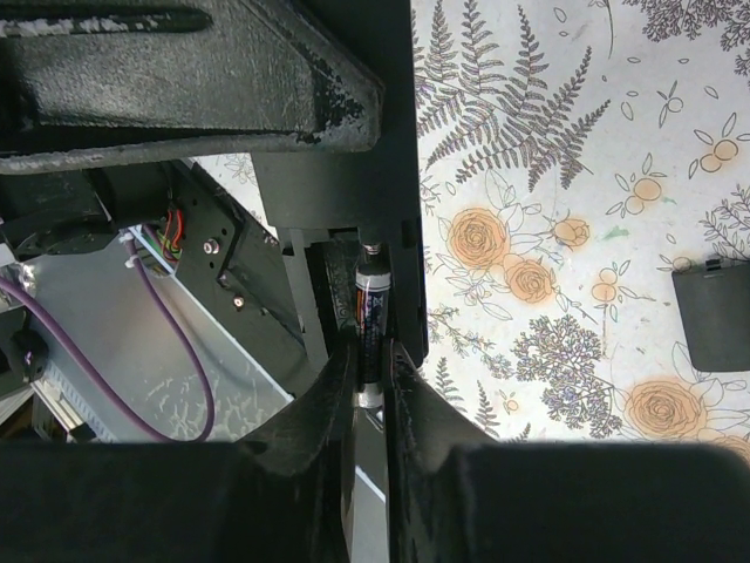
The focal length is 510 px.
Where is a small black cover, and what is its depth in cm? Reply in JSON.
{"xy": [725, 316], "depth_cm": 25.4}
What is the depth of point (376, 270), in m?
0.133
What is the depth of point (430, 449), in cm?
7.1
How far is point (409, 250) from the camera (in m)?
0.130
